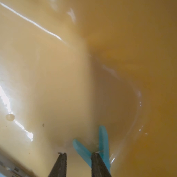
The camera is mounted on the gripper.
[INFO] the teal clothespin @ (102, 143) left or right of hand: Right.
